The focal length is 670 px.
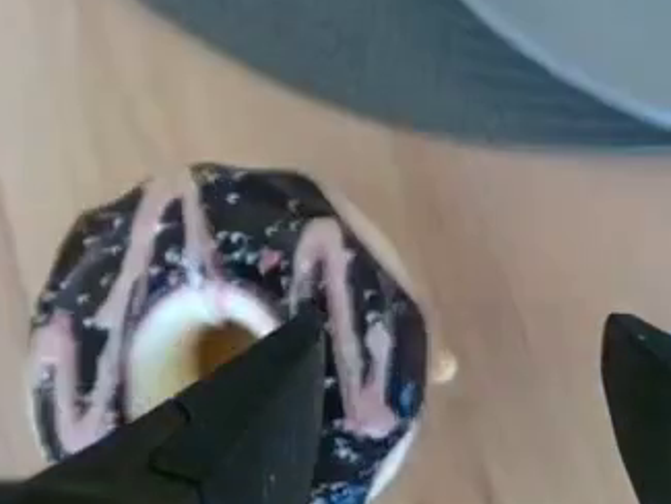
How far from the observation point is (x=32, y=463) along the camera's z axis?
16.8cm

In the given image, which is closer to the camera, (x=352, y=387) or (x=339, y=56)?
(x=352, y=387)

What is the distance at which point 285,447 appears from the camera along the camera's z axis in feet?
0.258

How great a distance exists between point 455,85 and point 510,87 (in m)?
0.012

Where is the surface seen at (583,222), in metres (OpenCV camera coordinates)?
(0.056, -0.007, 0.146)

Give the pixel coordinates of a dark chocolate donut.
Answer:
(230,348)

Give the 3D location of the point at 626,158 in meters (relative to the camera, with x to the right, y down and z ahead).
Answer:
(0.066, -0.021, 0.145)

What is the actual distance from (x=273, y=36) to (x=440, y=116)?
0.043m

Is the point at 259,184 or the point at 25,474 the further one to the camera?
the point at 25,474

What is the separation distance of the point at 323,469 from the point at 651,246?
8.6cm

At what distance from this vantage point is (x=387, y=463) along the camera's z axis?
0.406 feet

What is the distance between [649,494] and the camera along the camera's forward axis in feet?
0.291

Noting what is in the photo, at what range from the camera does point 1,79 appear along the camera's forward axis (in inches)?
6.71

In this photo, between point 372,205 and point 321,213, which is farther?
point 372,205

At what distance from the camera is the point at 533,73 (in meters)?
0.144

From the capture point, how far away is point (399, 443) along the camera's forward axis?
4.87 inches

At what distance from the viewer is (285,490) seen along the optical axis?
0.262 ft
